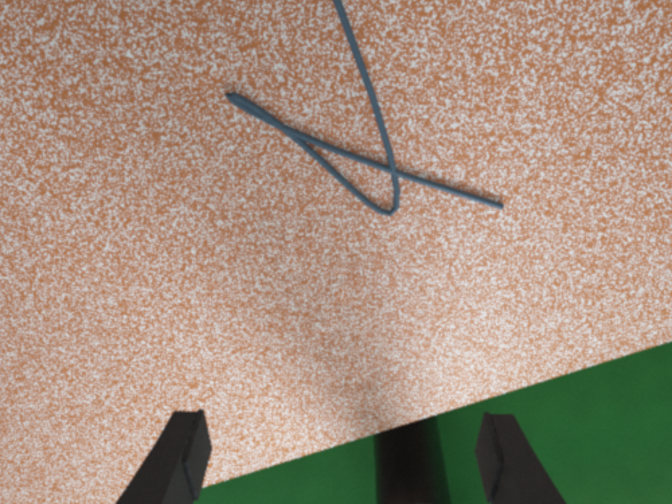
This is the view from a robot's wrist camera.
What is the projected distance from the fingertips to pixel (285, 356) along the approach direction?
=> 22.3 centimeters
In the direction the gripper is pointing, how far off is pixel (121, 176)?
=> 21.5 centimeters
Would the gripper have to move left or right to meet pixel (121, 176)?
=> left
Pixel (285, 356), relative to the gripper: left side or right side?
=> left
